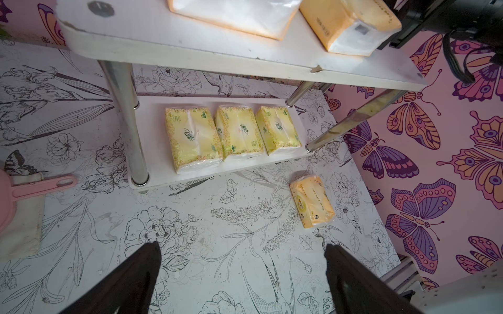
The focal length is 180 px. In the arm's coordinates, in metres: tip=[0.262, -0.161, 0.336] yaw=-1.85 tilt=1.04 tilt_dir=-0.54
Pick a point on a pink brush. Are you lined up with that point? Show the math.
Pink brush: pixel (34, 191)
Going straight down, the gripper lands at: (178, 258)
Gap right in the image ≈ -0.256 m
Gap up in the image ≈ 0.095 m
Image right, in the arm's axes = (cos(yaw), sin(yaw)) = (cos(-1.85), sin(-1.85)) = (-0.276, -0.961)
Image up, in the arm's axes = (-sin(yaw), cos(yaw)) = (0.961, -0.276)
Move = gap right × image right + gap up × image up = -0.256 × (-0.276, -0.961) + 0.095 × (0.961, -0.276) = (0.162, 0.220) m
New position = tip + move = (0.262, -0.161) + (0.162, 0.220) = (0.424, 0.059) m
Length of the move = √(0.162² + 0.220²) = 0.273 m
Lined up (within 0.02 m)? 0.273 ≥ 0.02, so no
